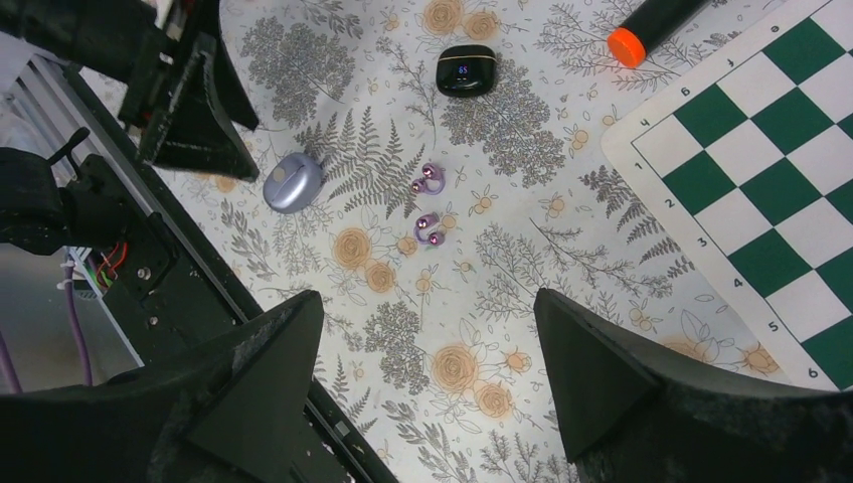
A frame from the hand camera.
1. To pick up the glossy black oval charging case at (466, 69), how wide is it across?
roughly 2.0 inches
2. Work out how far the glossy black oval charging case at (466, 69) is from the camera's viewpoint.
roughly 14.8 inches
